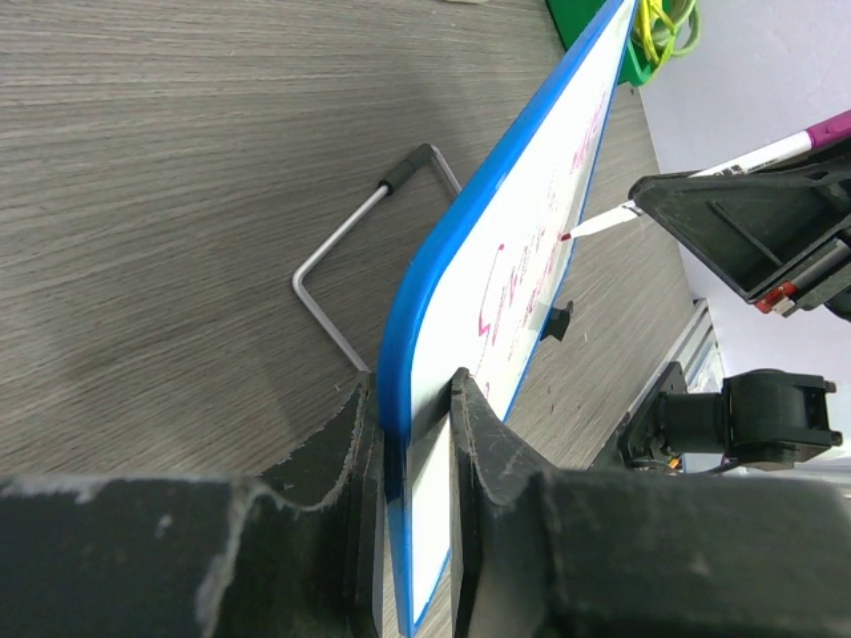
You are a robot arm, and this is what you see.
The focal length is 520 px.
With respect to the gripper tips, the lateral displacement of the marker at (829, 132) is 203 millimetres to the right.
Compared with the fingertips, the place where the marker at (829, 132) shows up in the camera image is higher.
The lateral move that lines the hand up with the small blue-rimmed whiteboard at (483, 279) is 19 millimetres to the right.
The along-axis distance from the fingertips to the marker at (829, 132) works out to 151 millimetres.
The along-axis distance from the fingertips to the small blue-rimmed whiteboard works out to 16 millimetres.
